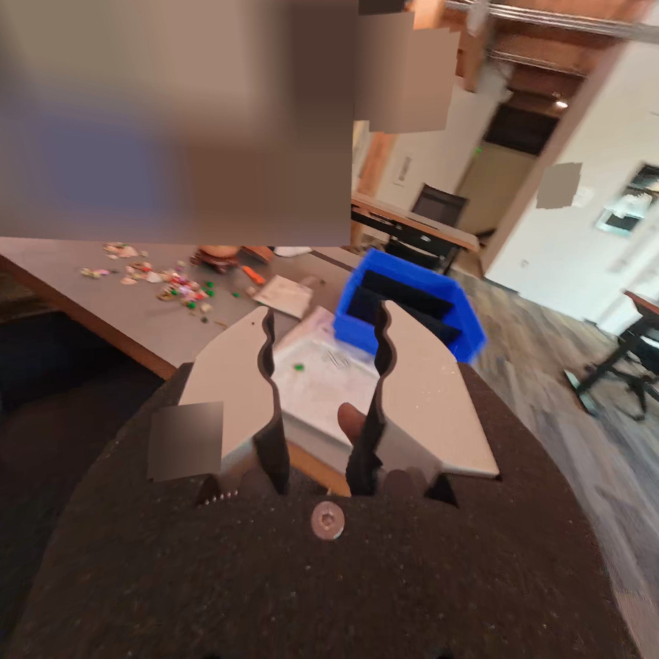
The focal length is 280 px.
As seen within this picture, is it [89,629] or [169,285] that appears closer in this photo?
[89,629]

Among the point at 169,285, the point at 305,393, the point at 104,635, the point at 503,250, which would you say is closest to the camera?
the point at 104,635

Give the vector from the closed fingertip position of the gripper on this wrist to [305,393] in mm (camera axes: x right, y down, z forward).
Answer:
(-27, 88, 192)

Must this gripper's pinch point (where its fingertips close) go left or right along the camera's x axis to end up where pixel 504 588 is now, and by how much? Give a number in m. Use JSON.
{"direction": "right", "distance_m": 0.028}

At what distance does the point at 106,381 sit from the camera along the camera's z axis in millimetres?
408

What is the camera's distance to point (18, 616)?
21.1 centimetres

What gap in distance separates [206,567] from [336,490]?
261mm

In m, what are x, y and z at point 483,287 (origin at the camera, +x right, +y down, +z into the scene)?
(2.279, -0.619, 4.103)

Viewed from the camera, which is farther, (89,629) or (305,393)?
(305,393)

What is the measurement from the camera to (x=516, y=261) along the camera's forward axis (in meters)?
4.19

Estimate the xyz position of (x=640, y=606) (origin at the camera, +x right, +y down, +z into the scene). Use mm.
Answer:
(1052, 936, 935)

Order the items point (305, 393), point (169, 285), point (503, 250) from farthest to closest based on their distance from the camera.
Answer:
1. point (503, 250)
2. point (169, 285)
3. point (305, 393)

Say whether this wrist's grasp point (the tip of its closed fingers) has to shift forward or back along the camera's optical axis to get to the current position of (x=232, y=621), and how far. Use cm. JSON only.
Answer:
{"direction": "back", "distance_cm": 10.4}

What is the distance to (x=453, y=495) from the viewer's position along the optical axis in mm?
57

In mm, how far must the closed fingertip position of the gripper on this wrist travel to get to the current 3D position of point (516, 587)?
117

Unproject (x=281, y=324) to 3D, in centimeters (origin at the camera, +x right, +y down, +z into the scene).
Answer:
(-7.8, -0.9, 45.5)

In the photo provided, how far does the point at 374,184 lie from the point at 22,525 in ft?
10.48

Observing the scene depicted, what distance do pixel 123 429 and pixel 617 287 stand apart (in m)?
5.49

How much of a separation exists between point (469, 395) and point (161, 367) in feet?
1.13

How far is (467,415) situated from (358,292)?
410mm

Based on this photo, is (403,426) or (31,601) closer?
(31,601)

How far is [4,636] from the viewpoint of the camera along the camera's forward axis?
8.16 inches

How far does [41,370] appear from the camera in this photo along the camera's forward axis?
41.6cm

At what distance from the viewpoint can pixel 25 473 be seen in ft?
0.90

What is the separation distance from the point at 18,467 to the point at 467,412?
420 millimetres

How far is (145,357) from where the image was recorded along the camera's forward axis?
1.095 feet

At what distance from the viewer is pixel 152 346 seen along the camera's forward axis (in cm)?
33.2
